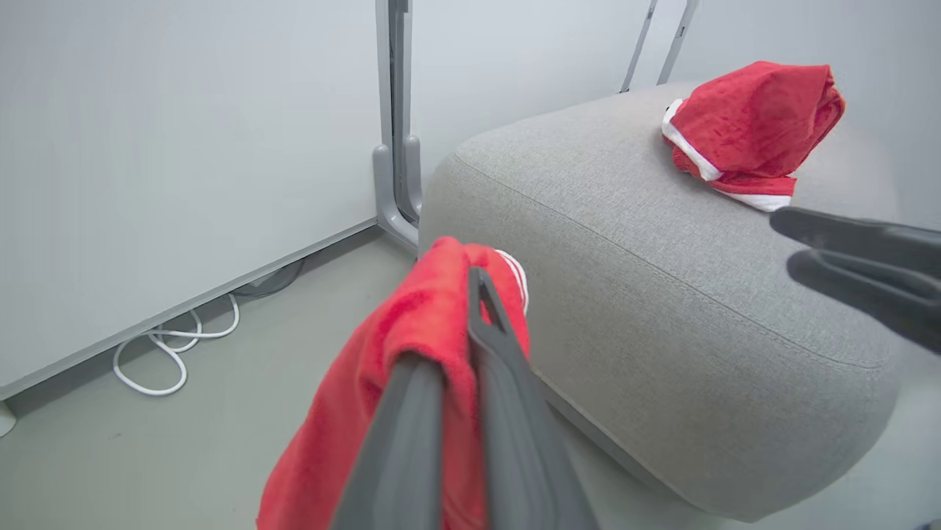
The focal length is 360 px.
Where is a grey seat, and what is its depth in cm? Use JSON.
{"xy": [717, 372], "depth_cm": 30.5}
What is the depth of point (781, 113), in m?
0.337
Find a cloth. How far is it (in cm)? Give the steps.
Pixel: (746, 127)
Edge pixels: (701, 86), (810, 151)
Apparent span = √((810 − 701)² + (151 − 86)²) = 127 px
Real span ≈ 13.2 cm
Depth = focal length × real span ÷ apparent span = 360 × 13.2 ÷ 127 = 37.4 cm
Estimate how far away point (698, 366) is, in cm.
31.4
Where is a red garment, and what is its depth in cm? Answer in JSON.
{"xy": [416, 322], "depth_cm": 7.6}
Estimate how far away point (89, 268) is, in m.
0.453
